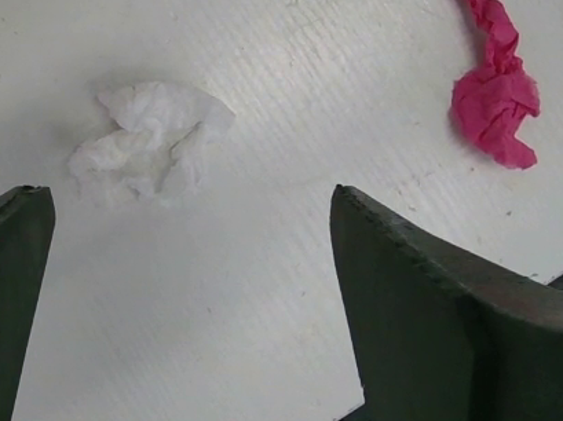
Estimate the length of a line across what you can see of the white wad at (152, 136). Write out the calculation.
Actual size: about 6.2 cm
Opposite edges: (126, 199), (175, 82)
Size in pixels = sqrt((175 - 126)^2 + (199 - 82)^2) = 127 px
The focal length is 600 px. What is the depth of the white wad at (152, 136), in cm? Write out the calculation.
Depth = focal length * actual size / size in pixels = 600 * 6.2 / 127 = 29.3 cm
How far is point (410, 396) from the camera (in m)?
0.094
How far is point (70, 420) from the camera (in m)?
0.292
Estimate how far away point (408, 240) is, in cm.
10.6
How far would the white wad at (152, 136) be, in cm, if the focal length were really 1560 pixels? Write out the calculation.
Depth = focal length * actual size / size in pixels = 1560 * 6.2 / 127 = 76.2 cm
